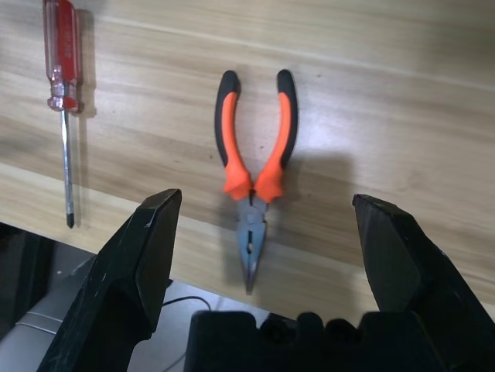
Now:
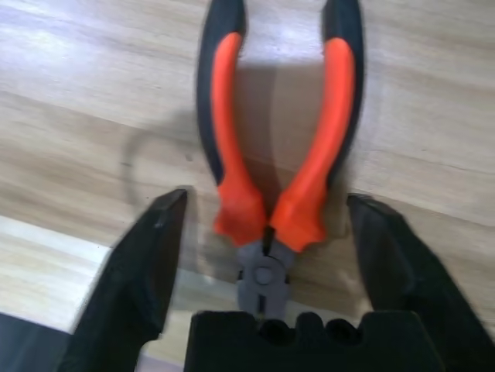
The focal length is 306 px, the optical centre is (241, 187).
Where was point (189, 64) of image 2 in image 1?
[212, 108]
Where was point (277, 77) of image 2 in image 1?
[256, 113]
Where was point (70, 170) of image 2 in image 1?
[147, 166]
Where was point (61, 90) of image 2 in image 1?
[145, 123]
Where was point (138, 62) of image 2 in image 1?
[186, 108]
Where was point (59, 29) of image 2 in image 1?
[147, 93]
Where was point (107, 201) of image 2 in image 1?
[166, 182]
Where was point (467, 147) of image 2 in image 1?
[360, 145]
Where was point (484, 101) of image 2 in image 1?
[365, 120]
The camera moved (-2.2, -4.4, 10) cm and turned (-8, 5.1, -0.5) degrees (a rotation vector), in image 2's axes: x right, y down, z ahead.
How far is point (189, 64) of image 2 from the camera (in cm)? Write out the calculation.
In image 1: (212, 108)
Lens distortion: small
With the camera's turn undone = (212, 108) rotated by (8, -5.1, 0.5) degrees = (183, 59)
Parallax in x = 183 - 189 = -6 px, too small to triangulate
Depth ≈ 12.1 cm
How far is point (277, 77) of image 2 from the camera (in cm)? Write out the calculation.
In image 1: (256, 113)
Lens distortion: small
With the camera's turn undone = (256, 113) rotated by (8, -5.1, 0.5) degrees = (230, 66)
Parallax in x = 230 - 277 = -47 px
Pixels from centre = 230 - 241 = -11 px
Depth = (focal length × move right - pixels from centre × move ahead) / parallax = (306 × (-2.2) - (-11) × 10) / (-47) = (-673.2 - (-110)) / (-47) = -563.2 / (-47) = 12.0 cm
